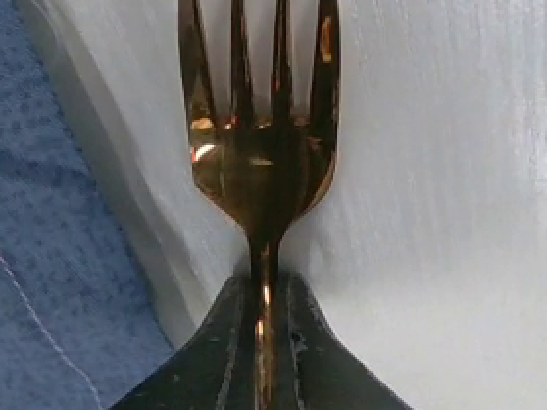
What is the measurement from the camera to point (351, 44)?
0.365 feet

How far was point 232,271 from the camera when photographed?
143 mm

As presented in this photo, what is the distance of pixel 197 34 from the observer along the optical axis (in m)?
0.109

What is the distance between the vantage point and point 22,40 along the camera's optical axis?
0.105 meters

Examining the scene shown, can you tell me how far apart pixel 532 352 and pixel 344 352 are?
76 millimetres

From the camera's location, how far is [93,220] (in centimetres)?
12.7

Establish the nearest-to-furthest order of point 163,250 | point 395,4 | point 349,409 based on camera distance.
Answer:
point 349,409
point 395,4
point 163,250

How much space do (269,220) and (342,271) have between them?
0.91 inches

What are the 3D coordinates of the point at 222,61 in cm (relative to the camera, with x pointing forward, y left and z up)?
(11.2, 0.7, 2.1)

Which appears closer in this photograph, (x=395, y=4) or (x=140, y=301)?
(x=395, y=4)

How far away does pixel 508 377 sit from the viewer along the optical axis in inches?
6.67

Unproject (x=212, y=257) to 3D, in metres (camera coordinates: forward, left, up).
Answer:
(0.141, 0.011, -0.010)

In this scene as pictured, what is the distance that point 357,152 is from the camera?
4.92 inches

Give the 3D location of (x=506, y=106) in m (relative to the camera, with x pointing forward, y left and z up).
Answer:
(0.119, -0.037, 0.015)

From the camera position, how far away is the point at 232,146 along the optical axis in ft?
0.394

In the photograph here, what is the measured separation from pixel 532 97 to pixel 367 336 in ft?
0.206

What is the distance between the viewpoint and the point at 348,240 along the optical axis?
139mm

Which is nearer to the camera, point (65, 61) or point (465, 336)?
point (65, 61)

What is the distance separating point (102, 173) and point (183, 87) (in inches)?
0.86

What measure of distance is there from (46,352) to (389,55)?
0.087m

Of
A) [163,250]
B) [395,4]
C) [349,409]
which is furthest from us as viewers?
[163,250]
